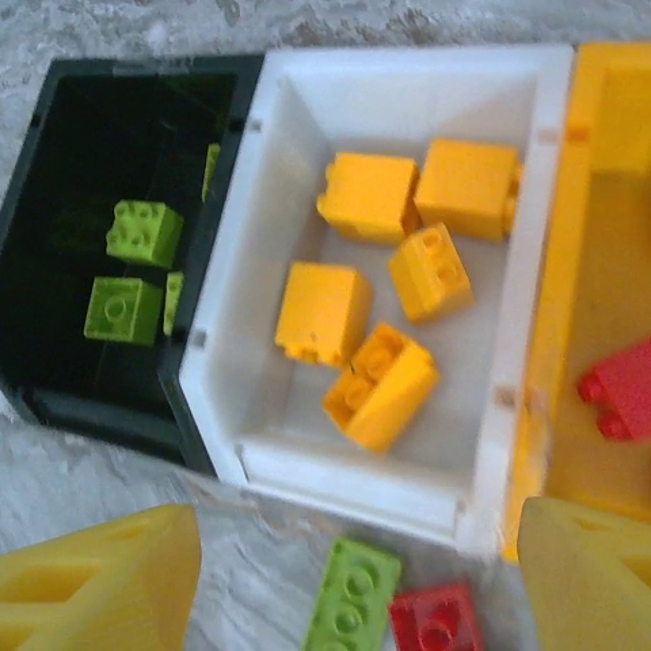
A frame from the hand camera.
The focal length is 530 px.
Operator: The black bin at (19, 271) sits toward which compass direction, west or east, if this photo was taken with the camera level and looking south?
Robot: east
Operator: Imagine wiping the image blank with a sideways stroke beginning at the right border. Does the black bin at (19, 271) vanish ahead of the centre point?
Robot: no
